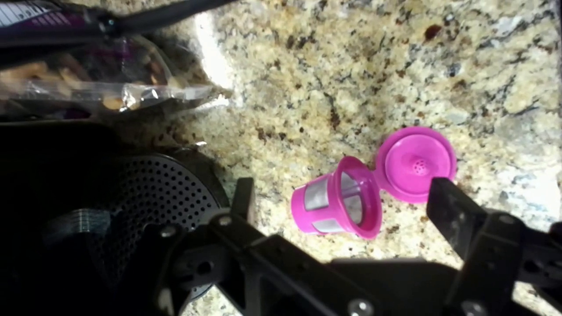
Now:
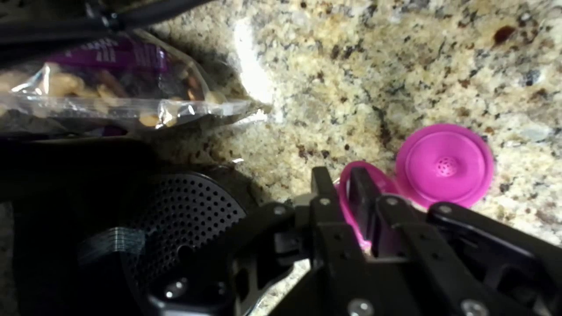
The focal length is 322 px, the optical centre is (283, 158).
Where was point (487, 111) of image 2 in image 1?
[419, 98]
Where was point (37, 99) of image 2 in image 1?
[1, 82]
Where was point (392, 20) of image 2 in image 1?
[340, 15]
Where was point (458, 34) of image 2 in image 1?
[395, 30]
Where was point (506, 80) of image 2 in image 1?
[434, 72]
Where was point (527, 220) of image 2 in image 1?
hidden
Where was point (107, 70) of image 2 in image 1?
[70, 54]
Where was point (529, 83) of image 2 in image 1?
[452, 74]
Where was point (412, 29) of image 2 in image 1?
[358, 24]
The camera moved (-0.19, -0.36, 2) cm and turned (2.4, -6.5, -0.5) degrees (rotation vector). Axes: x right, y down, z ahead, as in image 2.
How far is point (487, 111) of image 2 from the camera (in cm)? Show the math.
Same point in image 1: (419, 98)
Lens distortion: small
With the camera's turn undone = (419, 98) rotated by (-2.4, 6.5, 0.5) degrees = (464, 110)
Shift in x = 464 - 487 = -23 px
Pixels from centre = 464 - 283 = 181 px
Depth = (focal length * move right - pixels from centre * move ahead) / shift = (322 * (-0.19) - 181 * 2) / (-23) = (-61.18 - 362) / (-23) = -423.18 / (-23) = 18.4 cm
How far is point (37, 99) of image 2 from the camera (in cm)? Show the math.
Same point in image 1: (1, 82)
Lens distortion: small
With the camera's turn undone = (1, 82) rotated by (-2.4, 6.5, 0.5) degrees = (62, 100)
Shift in x = 62 - 37 = 25 px
Pixels from centre = 62 - 283 = -221 px
Depth = (focal length * move right - pixels from centre * move ahead) / shift = (322 * (-0.19) - (-221) * 2) / 25 = (-61.18 - (-442)) / 25 = 380.82 / 25 = 15.2 cm
